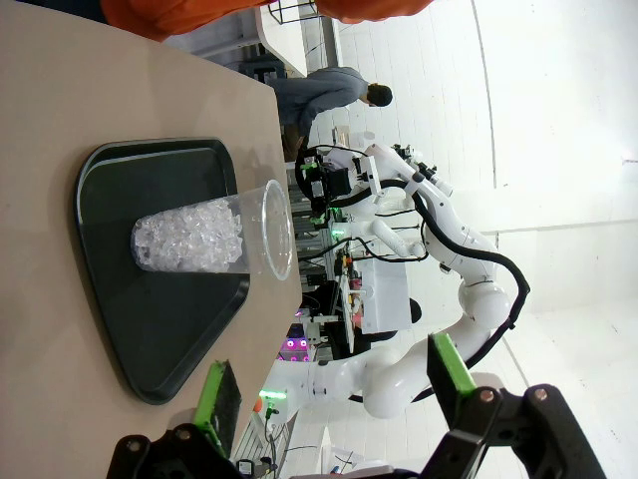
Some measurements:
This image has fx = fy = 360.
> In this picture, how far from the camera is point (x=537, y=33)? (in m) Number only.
3.12
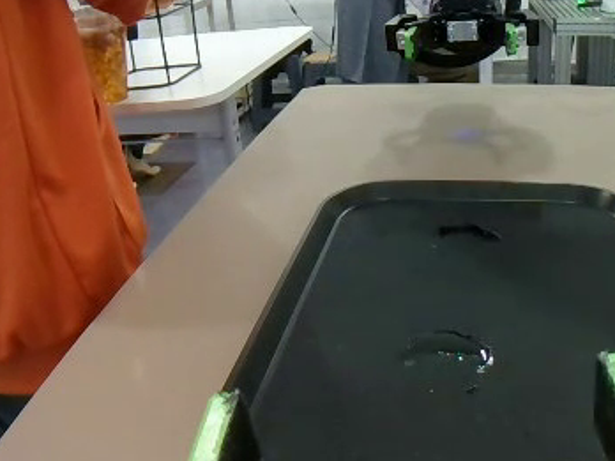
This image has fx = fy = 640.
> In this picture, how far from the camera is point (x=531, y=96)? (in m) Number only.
0.81
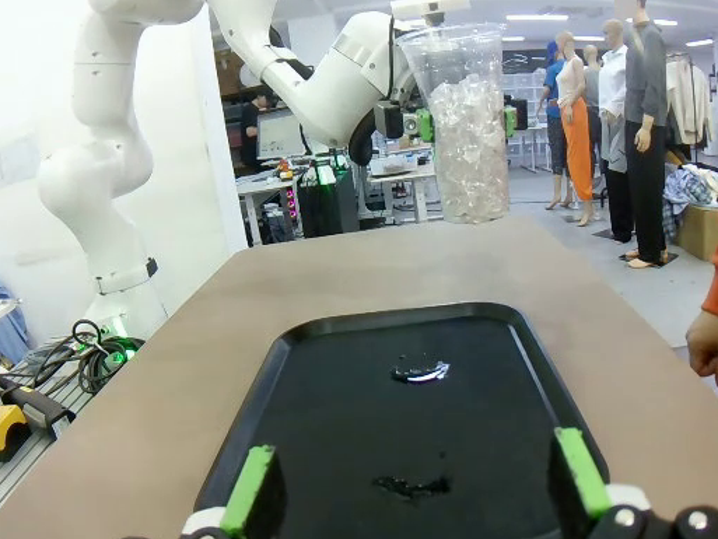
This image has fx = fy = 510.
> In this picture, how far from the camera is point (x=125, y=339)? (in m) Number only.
0.80
